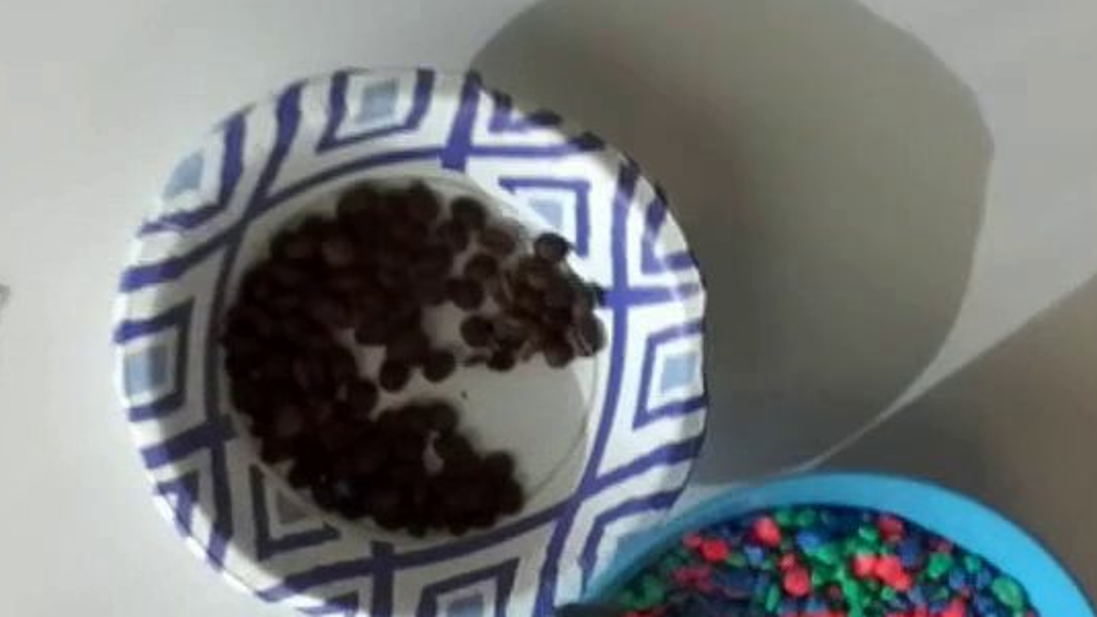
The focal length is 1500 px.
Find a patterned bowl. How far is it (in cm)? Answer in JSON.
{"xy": [599, 425], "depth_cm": 42.9}
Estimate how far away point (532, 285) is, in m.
0.419
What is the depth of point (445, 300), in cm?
41.4
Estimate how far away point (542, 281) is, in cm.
42.1
